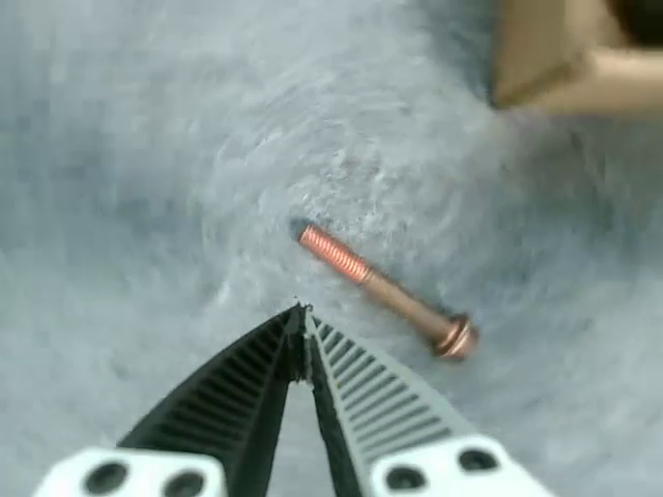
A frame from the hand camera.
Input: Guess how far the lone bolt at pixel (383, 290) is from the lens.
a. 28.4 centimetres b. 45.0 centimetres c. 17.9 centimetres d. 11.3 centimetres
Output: c. 17.9 centimetres
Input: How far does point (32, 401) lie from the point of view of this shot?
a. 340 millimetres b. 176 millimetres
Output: b. 176 millimetres
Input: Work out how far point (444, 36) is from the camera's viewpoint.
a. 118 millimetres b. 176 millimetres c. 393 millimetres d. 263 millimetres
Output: b. 176 millimetres
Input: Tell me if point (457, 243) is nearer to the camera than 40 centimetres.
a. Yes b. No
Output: a. Yes
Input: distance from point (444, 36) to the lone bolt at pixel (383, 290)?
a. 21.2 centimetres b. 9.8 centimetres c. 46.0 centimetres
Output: b. 9.8 centimetres
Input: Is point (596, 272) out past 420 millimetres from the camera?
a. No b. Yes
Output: a. No
